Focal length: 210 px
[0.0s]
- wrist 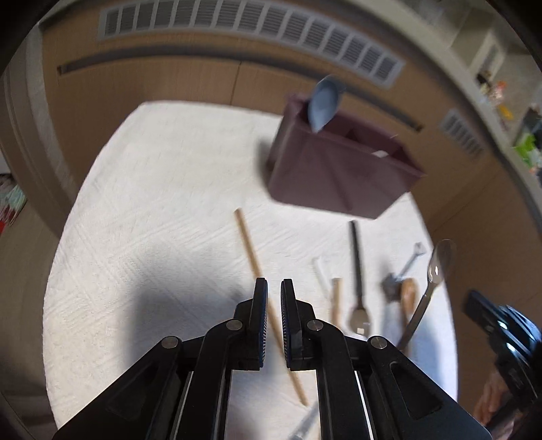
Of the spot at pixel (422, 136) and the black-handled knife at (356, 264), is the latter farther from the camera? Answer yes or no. No.
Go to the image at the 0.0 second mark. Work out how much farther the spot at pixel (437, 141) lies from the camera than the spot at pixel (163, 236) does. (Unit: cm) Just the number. 21.1
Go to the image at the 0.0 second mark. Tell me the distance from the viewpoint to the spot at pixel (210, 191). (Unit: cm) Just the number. 22.7
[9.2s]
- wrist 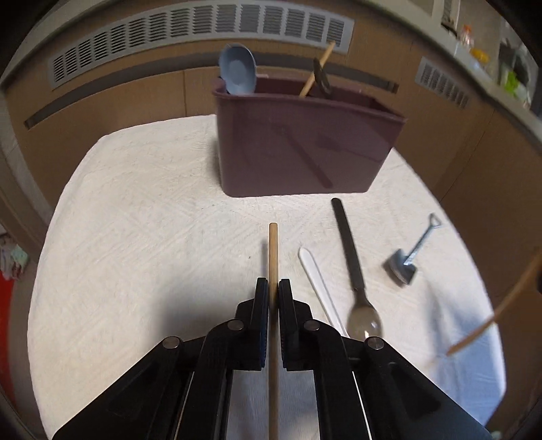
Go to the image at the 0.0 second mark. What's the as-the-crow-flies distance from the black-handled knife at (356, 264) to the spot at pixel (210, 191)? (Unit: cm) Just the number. 19.1
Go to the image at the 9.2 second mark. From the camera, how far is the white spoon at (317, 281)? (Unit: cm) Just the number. 16.2
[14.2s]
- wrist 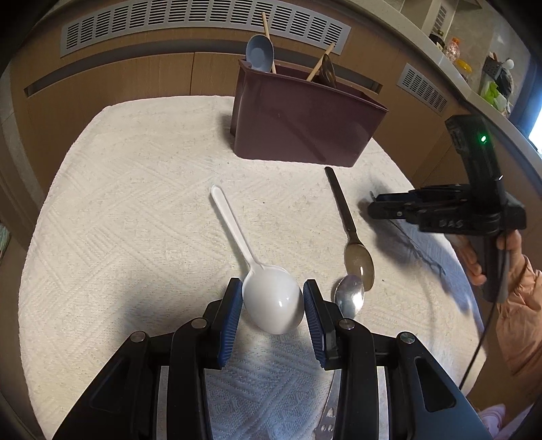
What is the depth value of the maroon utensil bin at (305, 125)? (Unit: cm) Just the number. 20.7
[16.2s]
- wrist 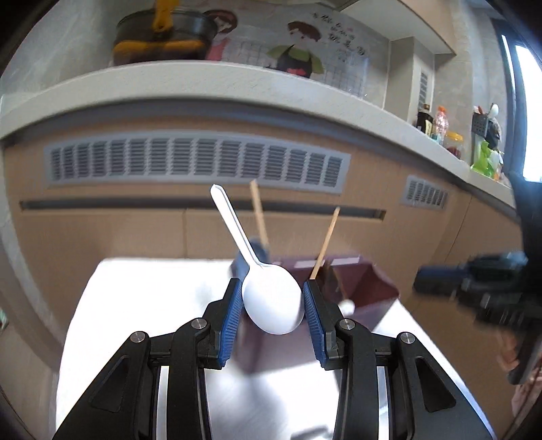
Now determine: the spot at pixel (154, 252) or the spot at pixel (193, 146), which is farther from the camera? spot at pixel (154, 252)
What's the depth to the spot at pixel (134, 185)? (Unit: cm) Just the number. 27.9
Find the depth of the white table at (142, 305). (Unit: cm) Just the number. 24.5
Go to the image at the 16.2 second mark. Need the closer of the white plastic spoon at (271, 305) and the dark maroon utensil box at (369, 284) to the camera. white plastic spoon
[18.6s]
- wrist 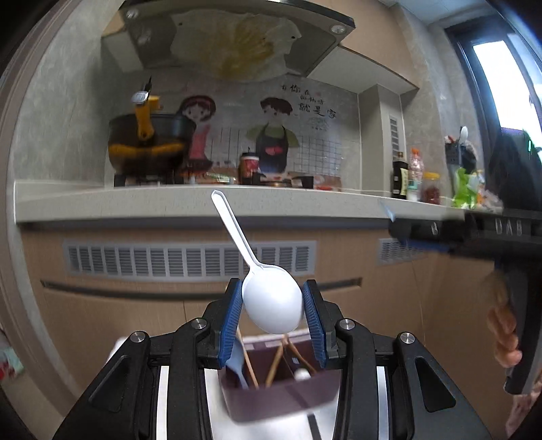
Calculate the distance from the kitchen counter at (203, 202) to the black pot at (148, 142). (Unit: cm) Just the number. 29.7
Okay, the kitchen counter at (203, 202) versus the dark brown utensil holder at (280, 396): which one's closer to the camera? dark brown utensil holder
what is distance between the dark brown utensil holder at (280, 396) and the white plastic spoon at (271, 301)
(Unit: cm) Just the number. 20.0
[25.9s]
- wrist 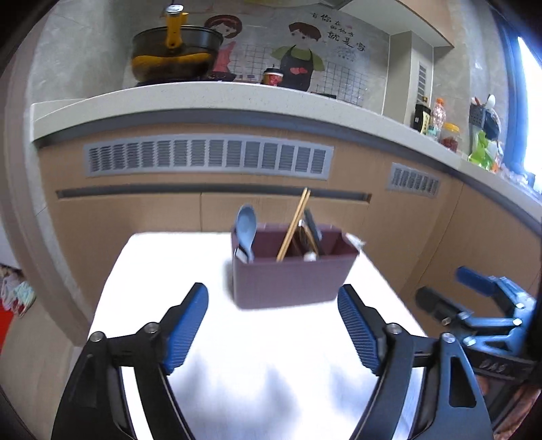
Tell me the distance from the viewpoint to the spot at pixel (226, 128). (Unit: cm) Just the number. 37.7
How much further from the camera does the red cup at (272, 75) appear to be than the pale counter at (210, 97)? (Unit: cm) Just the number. 39.2
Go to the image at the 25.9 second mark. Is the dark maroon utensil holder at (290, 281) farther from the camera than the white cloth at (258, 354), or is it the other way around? dark maroon utensil holder
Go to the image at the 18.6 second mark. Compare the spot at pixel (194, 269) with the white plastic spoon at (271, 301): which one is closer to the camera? white plastic spoon at (271, 301)
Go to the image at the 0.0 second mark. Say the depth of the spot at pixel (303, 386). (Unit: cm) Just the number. 14.5
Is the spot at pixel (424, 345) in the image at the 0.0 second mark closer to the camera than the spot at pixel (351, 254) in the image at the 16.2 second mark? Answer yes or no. Yes.
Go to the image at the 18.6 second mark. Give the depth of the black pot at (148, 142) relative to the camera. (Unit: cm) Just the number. 45.3
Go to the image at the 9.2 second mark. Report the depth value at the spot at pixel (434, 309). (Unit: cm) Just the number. 15.0
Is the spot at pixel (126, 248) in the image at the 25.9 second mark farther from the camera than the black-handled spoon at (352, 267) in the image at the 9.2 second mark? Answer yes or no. Yes.
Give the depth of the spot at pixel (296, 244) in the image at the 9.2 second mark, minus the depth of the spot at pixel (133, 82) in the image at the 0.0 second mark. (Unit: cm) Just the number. -7.9
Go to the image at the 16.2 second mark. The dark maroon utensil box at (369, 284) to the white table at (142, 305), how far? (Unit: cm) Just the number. 32.2
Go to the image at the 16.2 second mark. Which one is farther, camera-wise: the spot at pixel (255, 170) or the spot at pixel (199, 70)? spot at pixel (255, 170)
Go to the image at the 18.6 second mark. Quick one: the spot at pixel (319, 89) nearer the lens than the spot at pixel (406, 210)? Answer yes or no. No.
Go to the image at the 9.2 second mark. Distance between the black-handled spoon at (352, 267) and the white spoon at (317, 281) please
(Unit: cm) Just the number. 3.7
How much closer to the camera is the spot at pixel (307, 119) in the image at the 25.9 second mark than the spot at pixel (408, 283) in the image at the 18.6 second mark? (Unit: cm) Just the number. 18.7
